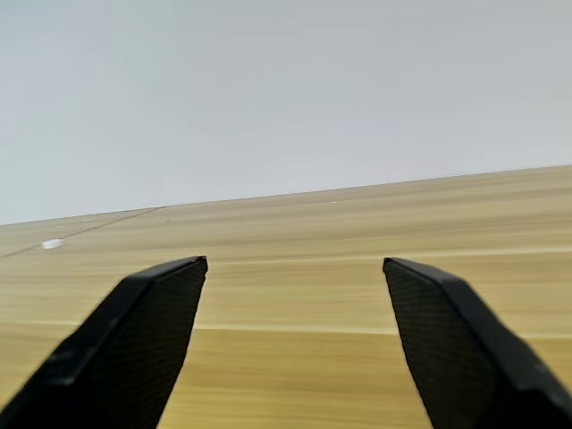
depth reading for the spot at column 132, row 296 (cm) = 6.3
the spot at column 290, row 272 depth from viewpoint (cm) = 27.4
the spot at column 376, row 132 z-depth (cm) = 52.0
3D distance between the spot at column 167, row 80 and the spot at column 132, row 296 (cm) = 61.3
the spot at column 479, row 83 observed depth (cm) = 46.2
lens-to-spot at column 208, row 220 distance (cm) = 51.4
